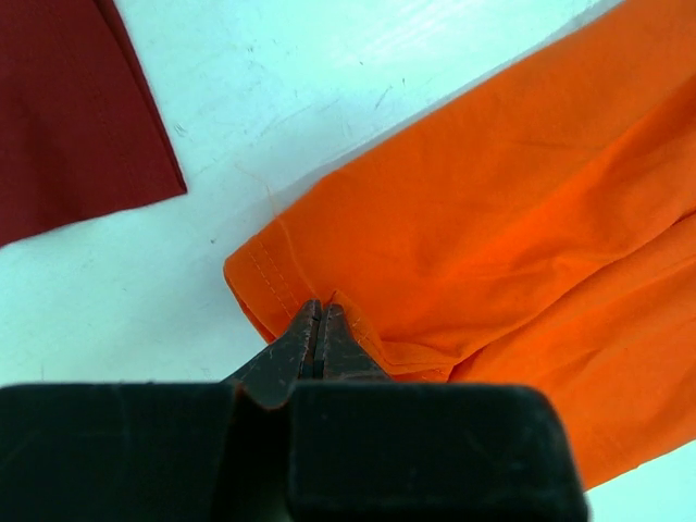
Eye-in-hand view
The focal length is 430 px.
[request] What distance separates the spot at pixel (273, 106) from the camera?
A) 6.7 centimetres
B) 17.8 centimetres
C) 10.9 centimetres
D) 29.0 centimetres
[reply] B
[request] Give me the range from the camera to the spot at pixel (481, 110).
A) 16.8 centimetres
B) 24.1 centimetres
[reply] A
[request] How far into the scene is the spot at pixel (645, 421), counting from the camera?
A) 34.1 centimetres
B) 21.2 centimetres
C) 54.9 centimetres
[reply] B
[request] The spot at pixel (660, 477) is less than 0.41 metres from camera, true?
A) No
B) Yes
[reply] B
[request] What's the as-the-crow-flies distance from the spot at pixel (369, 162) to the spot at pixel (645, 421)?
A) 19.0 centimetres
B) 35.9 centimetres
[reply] A
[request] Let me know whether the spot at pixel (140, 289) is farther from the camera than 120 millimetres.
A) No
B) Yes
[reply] B
